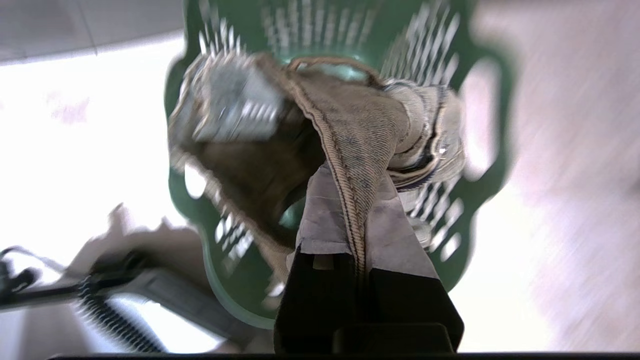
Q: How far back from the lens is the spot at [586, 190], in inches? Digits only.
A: 25.8
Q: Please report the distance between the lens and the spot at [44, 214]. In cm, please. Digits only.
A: 61.3
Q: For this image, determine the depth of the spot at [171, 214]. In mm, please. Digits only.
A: 621
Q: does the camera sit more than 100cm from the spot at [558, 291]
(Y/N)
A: N
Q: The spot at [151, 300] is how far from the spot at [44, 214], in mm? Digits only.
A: 395
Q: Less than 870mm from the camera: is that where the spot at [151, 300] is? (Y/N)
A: Y
